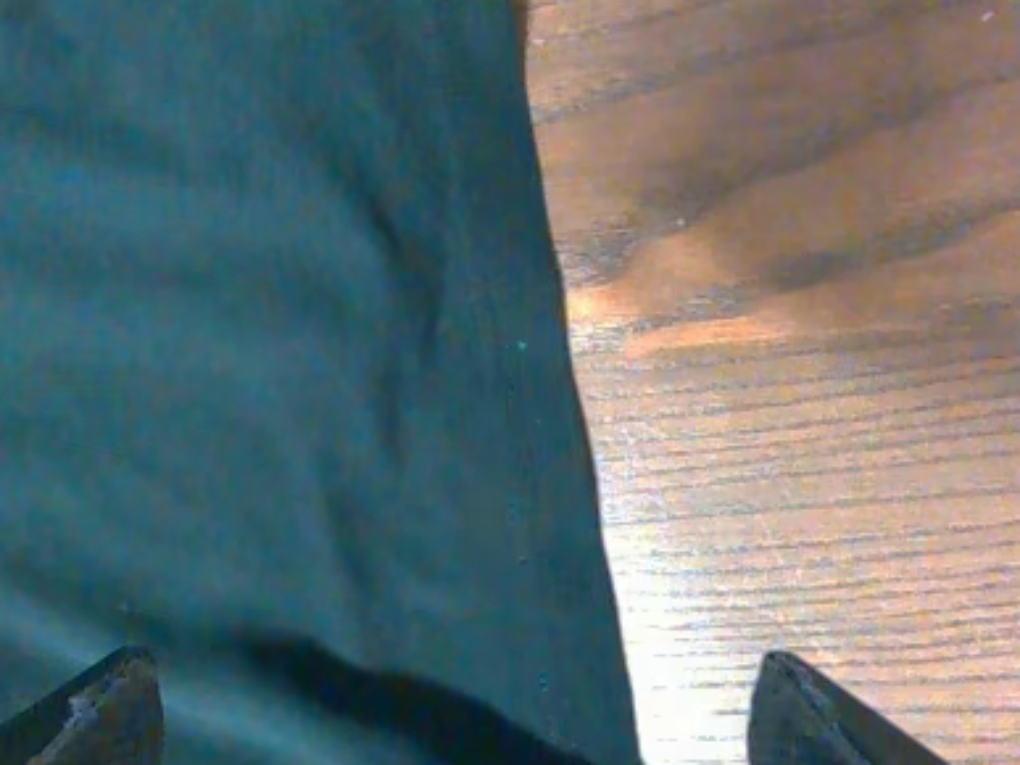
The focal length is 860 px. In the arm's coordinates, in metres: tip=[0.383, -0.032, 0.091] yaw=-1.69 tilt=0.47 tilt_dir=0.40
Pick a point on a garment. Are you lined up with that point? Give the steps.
Garment: at (98, 381)
Going straight down, the gripper lands at: (568, 550)
Gap right in the picture ~ -0.122 m
Gap up in the picture ~ 0.038 m
Picture right, in the arm's axes = (cos(yaw), sin(yaw)) = (cos(-1.69), sin(-1.69)) = (-0.119, -0.993)
Picture up, in the arm's axes = (-sin(yaw), cos(yaw)) = (0.993, -0.119)
Move = gap right * picture right + gap up * picture up = -0.122 * (-0.119, -0.993) + 0.038 * (0.993, -0.119) = (0.052, 0.117) m
Goal = tip + move = (0.383, -0.032) + (0.052, 0.117) = (0.435, 0.085) m
Length of the move = sqrt(0.052**2 + 0.117**2) = 0.128 m
Lined up (within 0.02 m)? 0.128 >= 0.02, so no
